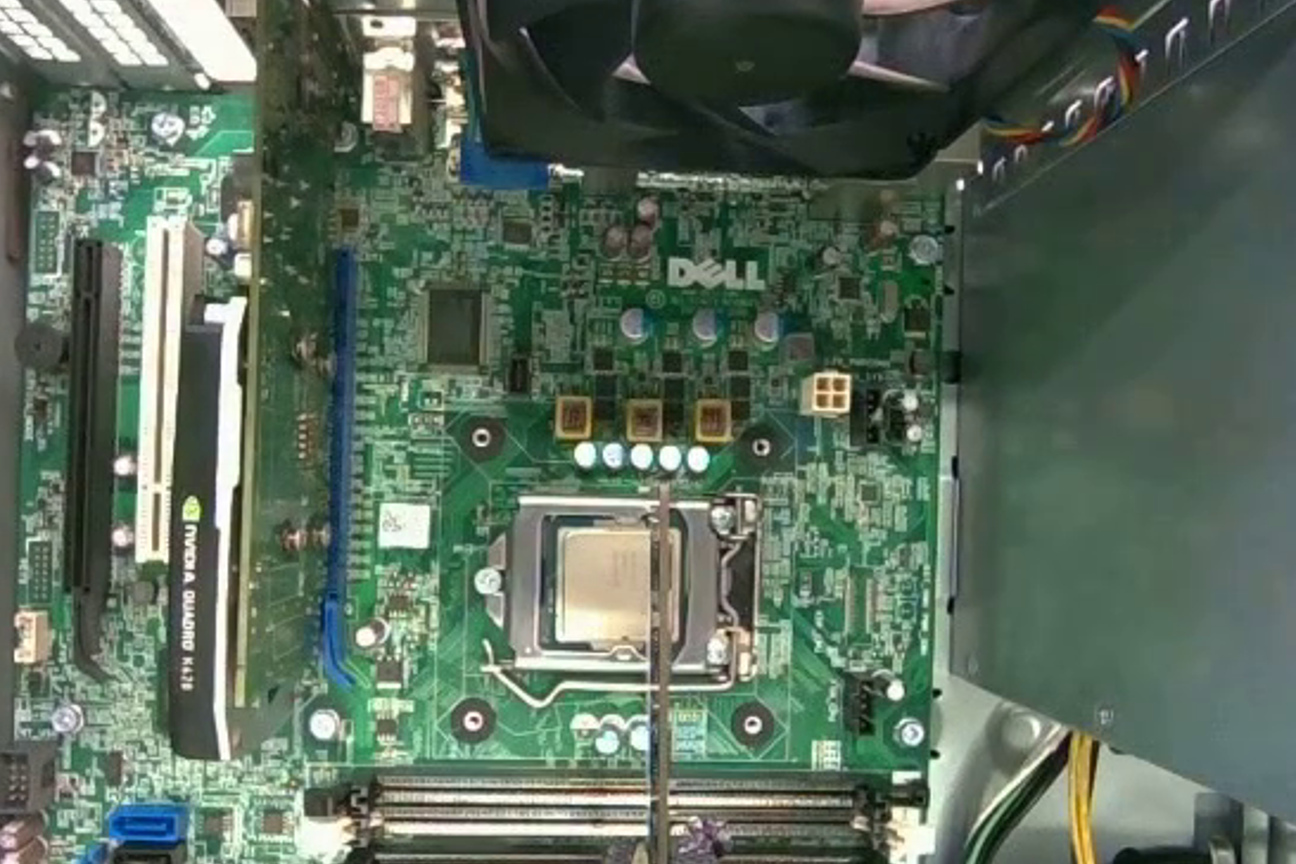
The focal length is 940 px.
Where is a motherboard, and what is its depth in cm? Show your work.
Position in the image: (369, 409)
Opposite edges: (20, 486), (935, 536)
Size in pixels = √((935 - 20)² + (536 - 486)²) = 916 px
Physical size ≈ 24.4 cm
Depth = focal length × physical size / size in pixels = 940 × 24.4 / 916 = 25.0 cm
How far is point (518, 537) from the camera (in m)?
0.25
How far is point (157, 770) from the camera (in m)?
0.24
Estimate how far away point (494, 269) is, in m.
0.25
